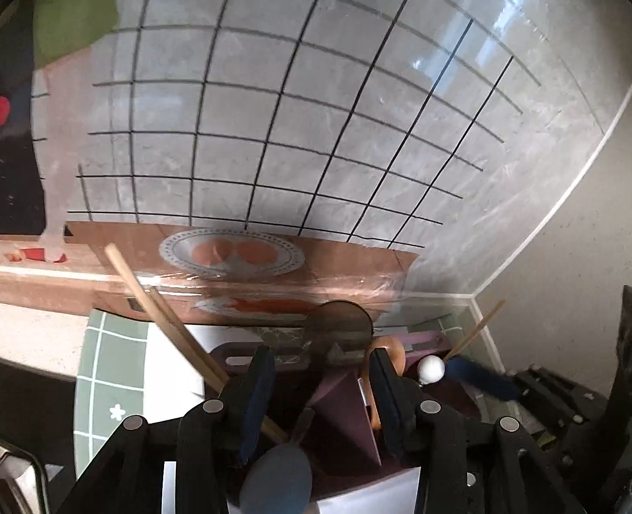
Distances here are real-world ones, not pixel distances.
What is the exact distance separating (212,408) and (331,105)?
0.149 meters

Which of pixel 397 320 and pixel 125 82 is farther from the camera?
pixel 397 320

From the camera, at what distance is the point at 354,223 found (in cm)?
20.6

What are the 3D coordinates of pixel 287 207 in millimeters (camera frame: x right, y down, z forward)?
(-20, -34, 185)

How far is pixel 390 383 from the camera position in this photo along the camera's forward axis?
88mm

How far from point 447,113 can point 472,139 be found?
3.1cm

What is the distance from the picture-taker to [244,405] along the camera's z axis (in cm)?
7.5

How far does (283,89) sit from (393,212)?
122 millimetres

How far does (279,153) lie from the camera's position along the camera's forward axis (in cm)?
15.3

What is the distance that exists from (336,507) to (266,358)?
0.624 ft

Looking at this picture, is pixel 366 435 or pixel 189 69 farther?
pixel 366 435

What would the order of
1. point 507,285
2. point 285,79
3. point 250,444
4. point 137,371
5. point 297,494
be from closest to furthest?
point 250,444, point 297,494, point 285,79, point 137,371, point 507,285

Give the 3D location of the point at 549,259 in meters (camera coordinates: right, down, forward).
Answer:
(0.265, -0.004, 0.232)

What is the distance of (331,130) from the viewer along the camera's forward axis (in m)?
0.147

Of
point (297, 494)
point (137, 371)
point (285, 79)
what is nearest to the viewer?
point (297, 494)

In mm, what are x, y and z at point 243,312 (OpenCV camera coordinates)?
(-67, 50, 245)

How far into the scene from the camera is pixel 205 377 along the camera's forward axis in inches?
4.72

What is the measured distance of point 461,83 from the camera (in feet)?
0.416

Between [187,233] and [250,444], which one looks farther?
[187,233]

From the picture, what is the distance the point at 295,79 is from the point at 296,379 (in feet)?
0.563

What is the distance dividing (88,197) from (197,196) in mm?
82

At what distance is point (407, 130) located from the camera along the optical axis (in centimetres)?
15.2

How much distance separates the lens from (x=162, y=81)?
0.104 meters
